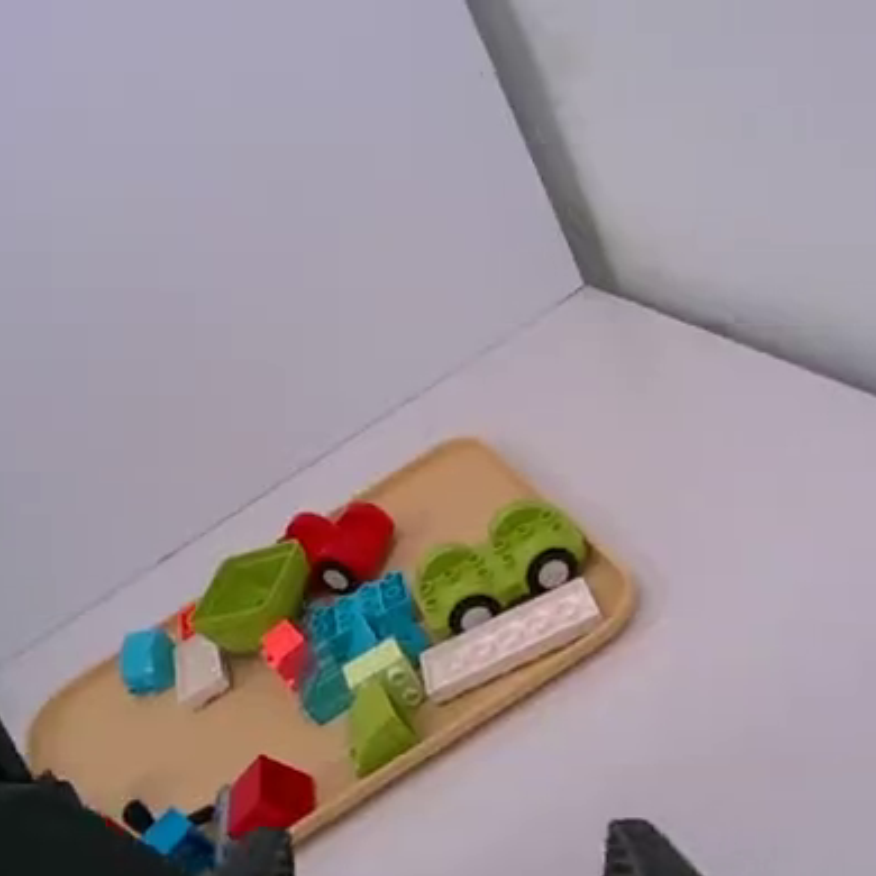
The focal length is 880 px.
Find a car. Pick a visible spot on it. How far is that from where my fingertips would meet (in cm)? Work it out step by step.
Where the fingertips would meet: at (456, 872), depth ≈ 9.5 cm
Car: at (533, 551), depth ≈ 47.0 cm
Ahead = object depth - fingertip depth = 47.0 - 9.5 = 37.5 cm
Right of the fingertips ≈ 4.4 cm
Down from the fingertips ≈ -3.4 cm
Total distance = √(ahead² + right² + down²) = √(37.5² + 4.4² + (-3.4)²) = 37.9 cm
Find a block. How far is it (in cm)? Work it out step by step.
Pixel: (560, 616)
Edge pixels: (425, 681), (595, 599)
Size in pixels = √((595 - 425)² + (681 - 599)²) = 189 px
Actual size ≈ 9.7 cm
Distance = focal length · actual size / size in pixels = 880 · 9.7 / 189 = 45.2 cm
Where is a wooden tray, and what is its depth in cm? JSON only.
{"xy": [124, 746], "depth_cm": 56.0}
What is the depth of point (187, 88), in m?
0.610
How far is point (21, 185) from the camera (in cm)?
59.9
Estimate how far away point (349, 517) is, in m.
0.585
